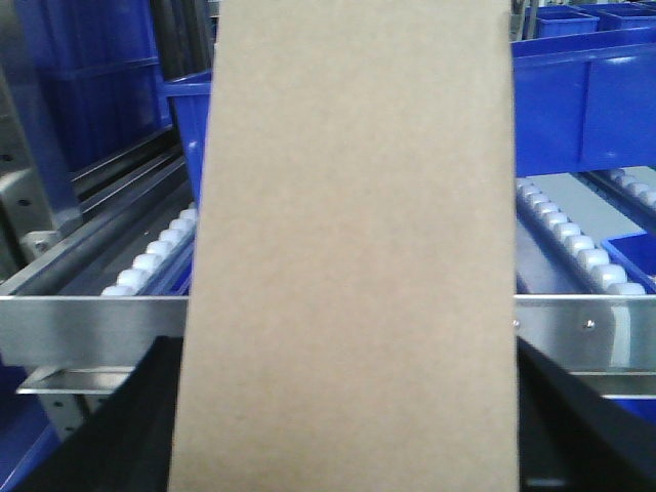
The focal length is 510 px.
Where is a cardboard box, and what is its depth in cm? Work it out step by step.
Position in the image: (350, 247)
Opposite edges: (197, 246), (514, 246)
Span in the image = 514 - 197 = 317 px
Actual span: about 5.1 cm
Depth = focal length * actual span / span in the image = 510 * 5.1 / 317 = 8.2 cm
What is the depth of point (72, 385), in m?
0.478
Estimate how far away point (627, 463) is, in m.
0.066
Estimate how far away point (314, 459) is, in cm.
7.9
